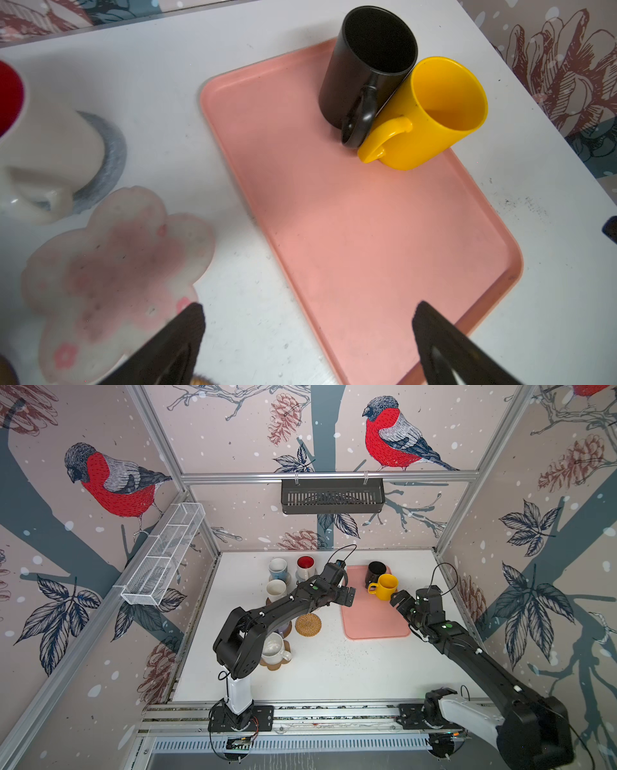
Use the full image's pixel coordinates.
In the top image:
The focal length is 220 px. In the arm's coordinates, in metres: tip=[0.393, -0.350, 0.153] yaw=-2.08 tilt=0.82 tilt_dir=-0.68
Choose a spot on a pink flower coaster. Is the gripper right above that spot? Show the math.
Pink flower coaster: pixel (113, 277)
Spot straight below the gripper: (280, 288)
Error right in the image ≈ -0.152 m
Error up in the image ≈ 0.012 m
Image right, in the arm's axes = (cos(yaw), sin(yaw)) = (cos(-2.08), sin(-2.08)) = (-0.487, -0.873)
Image up, in the arm's axes = (-sin(yaw), cos(yaw)) = (0.873, -0.487)
Move = error right × image right + error up × image up = -0.152 × (-0.487, -0.873) + 0.012 × (0.873, -0.487) = (0.084, 0.127) m
Goal = tip + move = (0.393, -0.350) + (0.084, 0.127) = (0.477, -0.223) m
Length of the move = √(0.084² + 0.127²) = 0.152 m
Lined up (within 0.02 m)? 0.152 ≥ 0.02, so no
